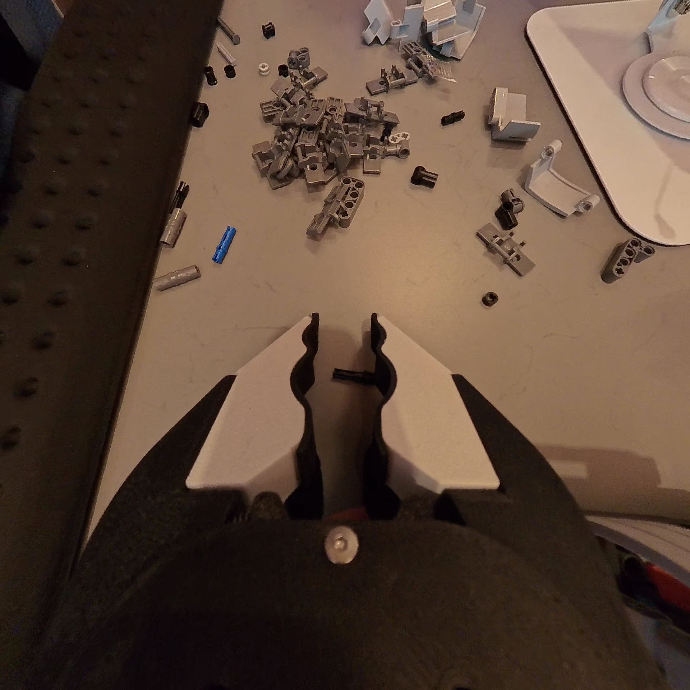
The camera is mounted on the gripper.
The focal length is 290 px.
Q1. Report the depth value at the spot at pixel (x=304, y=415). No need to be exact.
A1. approx. 8 cm

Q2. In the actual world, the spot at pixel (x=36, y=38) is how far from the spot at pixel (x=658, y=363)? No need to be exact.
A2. approx. 45 cm

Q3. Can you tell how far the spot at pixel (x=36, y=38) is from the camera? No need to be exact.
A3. approx. 20 cm

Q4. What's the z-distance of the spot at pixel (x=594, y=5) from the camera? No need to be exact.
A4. approx. 24 cm

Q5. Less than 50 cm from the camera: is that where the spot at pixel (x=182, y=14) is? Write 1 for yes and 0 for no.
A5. 1

